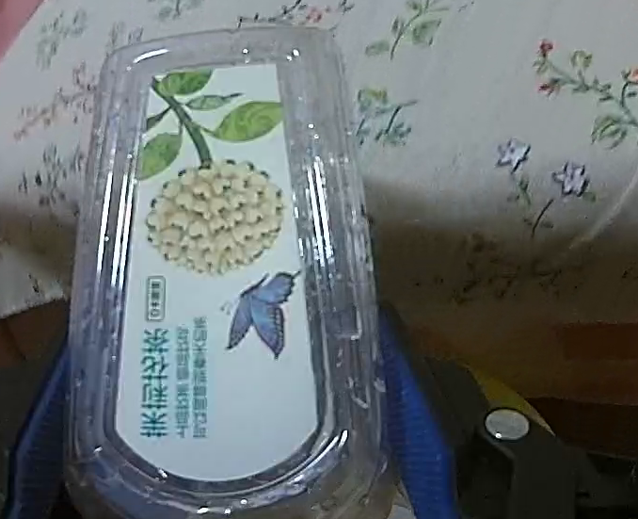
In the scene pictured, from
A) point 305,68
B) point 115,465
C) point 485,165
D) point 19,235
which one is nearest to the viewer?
point 115,465

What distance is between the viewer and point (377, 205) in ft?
0.547

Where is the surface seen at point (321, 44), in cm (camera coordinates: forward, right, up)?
(13.5, 0.1, 5.2)

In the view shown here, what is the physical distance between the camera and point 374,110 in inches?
6.93

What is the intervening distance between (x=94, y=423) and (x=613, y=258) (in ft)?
0.451

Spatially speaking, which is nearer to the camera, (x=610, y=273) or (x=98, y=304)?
(x=98, y=304)

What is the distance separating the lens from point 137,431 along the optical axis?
0.302 feet

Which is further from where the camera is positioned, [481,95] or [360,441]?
[481,95]

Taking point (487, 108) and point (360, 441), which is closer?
point (360, 441)

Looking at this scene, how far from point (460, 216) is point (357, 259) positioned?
5.9cm

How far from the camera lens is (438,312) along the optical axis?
0.204 meters

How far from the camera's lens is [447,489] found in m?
0.076

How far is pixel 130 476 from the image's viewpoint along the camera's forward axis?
0.292 feet

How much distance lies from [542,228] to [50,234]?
8.09 inches

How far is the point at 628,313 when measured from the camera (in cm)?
17.5

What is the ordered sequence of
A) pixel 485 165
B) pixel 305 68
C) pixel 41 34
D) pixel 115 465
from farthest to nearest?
pixel 41 34 → pixel 485 165 → pixel 305 68 → pixel 115 465

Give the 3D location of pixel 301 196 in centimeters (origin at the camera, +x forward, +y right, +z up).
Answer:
(11.4, -0.3, 1.2)

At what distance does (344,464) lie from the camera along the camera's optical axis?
0.306ft

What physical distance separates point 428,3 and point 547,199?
92mm

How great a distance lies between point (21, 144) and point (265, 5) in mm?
130

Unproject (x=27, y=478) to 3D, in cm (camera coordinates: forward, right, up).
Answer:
(7.2, -4.0, -3.3)

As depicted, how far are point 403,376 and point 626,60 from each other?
0.121 m

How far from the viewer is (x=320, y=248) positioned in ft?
0.360
